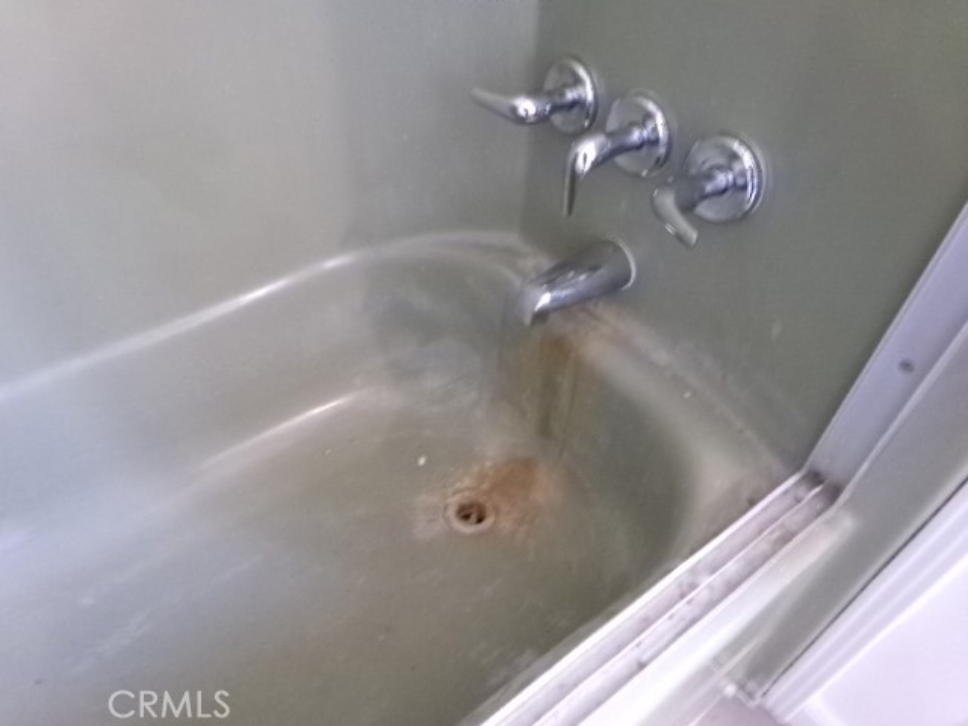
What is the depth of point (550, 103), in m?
0.678
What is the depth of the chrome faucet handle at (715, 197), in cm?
58.9
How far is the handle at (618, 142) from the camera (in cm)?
66.2
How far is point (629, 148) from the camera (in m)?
0.621
